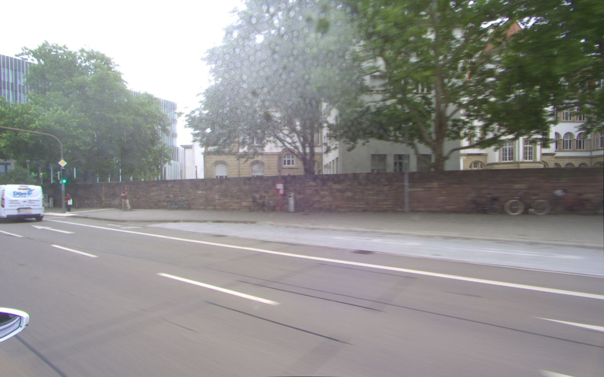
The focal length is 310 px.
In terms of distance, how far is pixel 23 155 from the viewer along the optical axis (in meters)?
25.7

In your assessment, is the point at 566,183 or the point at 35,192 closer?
the point at 566,183

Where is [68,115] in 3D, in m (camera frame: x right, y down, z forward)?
(-19.73, -6.42, 26.00)

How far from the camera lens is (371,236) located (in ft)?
36.5

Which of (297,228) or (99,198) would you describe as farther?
(99,198)

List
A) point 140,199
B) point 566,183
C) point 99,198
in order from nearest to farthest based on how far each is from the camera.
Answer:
point 566,183 < point 140,199 < point 99,198

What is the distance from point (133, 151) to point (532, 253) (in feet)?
119

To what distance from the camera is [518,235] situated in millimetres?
9679

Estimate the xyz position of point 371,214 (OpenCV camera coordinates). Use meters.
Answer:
(3.66, 1.05, 16.37)

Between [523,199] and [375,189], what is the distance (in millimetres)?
7171

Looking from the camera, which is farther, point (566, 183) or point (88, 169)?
point (88, 169)

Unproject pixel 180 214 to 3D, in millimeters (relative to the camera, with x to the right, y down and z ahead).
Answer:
(-7574, 1220, 19232)

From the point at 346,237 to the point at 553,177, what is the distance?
37.5 ft

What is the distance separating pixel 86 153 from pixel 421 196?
109ft

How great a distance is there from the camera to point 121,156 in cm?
3798

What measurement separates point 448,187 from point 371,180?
4.04 m

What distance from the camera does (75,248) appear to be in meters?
8.64

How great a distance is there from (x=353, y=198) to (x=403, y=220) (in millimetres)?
4533

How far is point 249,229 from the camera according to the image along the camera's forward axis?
13.4 metres

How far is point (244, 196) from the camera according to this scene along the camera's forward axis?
2126 cm

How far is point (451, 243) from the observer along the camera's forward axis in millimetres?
9495

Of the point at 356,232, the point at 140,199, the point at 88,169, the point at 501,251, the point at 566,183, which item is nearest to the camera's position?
the point at 501,251

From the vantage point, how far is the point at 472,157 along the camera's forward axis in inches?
1688
